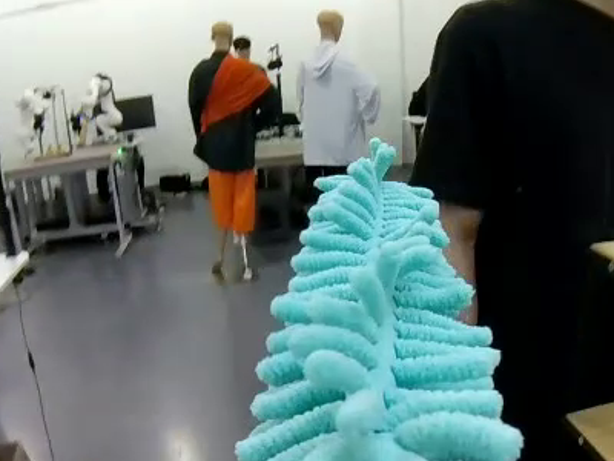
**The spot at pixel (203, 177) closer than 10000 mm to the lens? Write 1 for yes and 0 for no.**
1

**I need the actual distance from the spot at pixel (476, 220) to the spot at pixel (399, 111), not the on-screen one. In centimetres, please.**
About 590.0 cm, straight-line.

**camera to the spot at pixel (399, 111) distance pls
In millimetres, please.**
The camera is 6369 mm from the spot at pixel (399, 111).

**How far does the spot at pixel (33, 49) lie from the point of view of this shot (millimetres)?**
That's 5291 mm.

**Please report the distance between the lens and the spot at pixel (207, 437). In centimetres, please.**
The depth is 204.0 cm.

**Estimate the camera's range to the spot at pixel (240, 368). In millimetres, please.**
The camera is 2550 mm from the spot at pixel (240, 368).

